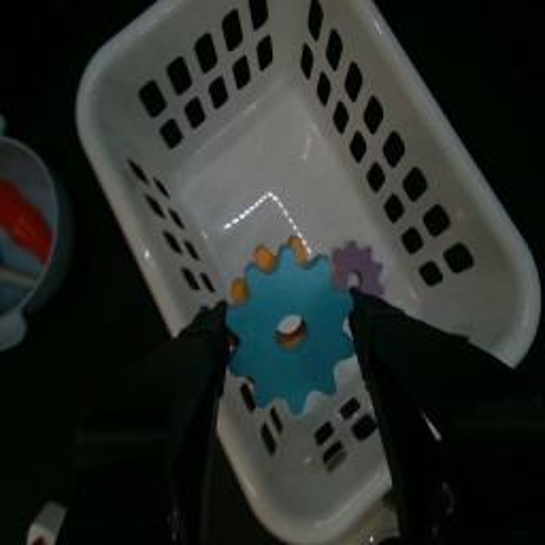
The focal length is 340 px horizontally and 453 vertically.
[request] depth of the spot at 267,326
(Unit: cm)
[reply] I'd say 12.4 cm.
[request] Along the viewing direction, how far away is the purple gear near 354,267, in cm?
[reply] Approximately 30.3 cm.
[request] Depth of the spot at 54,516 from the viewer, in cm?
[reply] Somewhere near 28.7 cm.
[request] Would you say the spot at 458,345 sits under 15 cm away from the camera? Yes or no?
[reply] yes
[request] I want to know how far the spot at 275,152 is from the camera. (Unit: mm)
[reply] Depth: 330 mm.
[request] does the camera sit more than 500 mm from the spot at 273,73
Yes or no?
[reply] no
